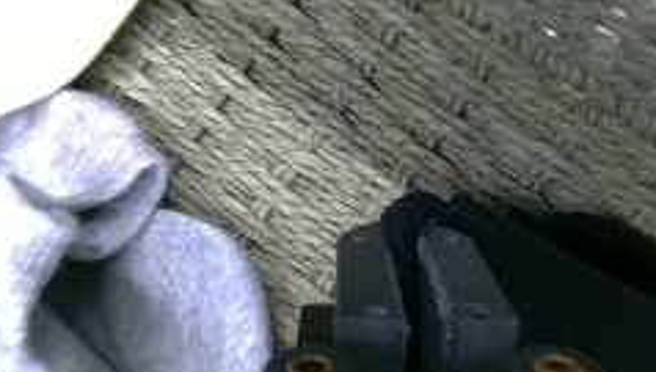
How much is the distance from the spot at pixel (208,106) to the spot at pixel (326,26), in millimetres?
roughly 36 mm

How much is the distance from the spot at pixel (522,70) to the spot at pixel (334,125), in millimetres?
roughly 47 mm

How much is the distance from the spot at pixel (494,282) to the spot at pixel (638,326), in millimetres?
roughly 25 mm

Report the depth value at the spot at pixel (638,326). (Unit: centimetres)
roughly 8.9 cm

